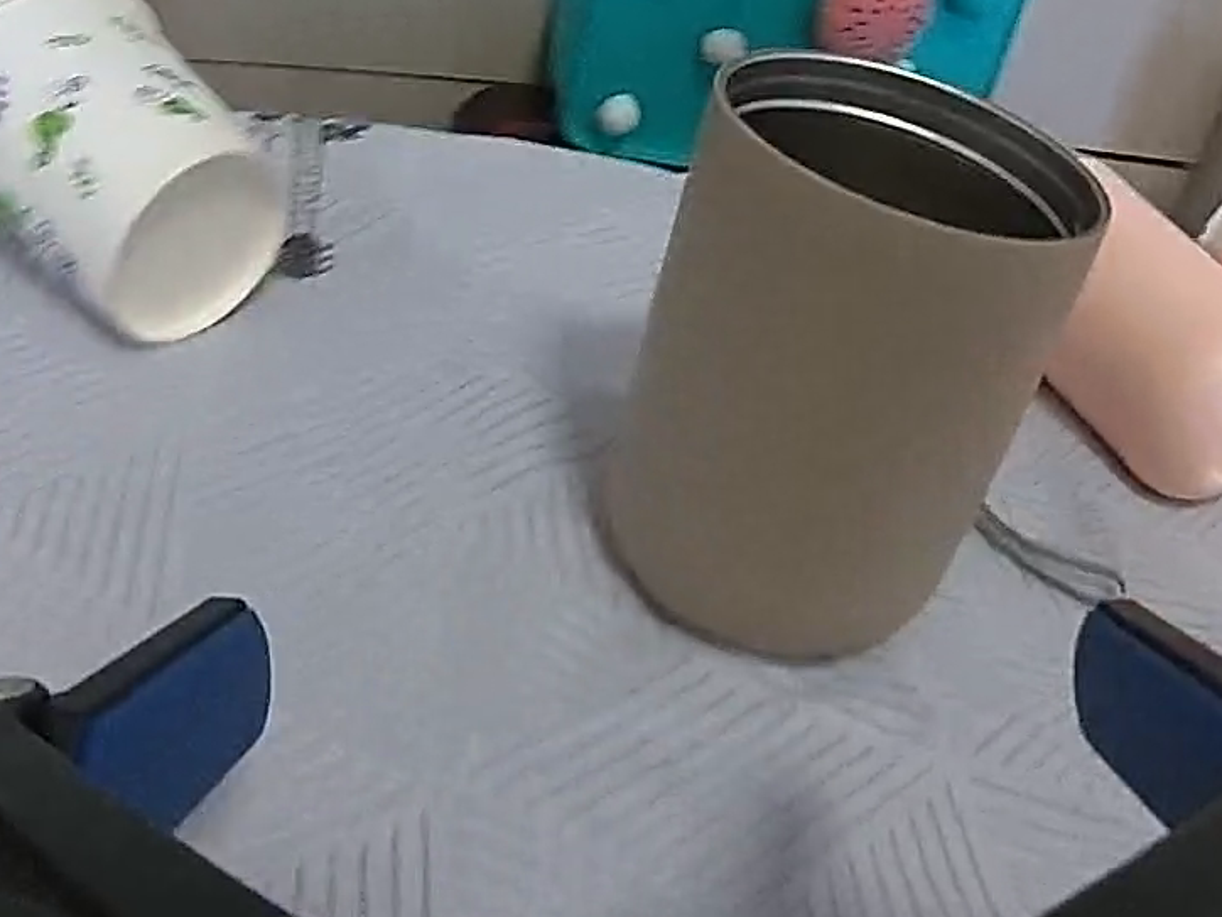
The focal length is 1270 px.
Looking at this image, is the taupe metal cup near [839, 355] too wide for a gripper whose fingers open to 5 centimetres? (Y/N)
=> Y.
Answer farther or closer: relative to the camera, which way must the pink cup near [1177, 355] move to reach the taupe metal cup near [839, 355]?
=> Closer.
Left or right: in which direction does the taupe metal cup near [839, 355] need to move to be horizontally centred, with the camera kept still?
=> Left.
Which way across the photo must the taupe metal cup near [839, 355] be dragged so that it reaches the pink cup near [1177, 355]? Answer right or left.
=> Right.
